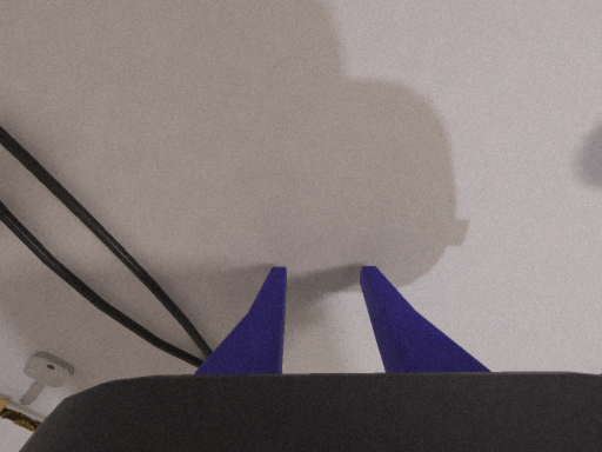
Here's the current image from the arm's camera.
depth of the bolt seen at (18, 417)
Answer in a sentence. Along the camera's viewing axis, the bolt seen at (18, 417) is 16.1 cm out.
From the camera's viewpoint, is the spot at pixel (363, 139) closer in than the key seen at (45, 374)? Yes.
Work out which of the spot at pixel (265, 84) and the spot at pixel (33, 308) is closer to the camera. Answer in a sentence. Of the spot at pixel (265, 84) and the spot at pixel (33, 308), the shallower in depth is the spot at pixel (265, 84).
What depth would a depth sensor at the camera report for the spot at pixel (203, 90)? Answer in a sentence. Looking through the camera, the spot at pixel (203, 90) is about 8.6 cm away.
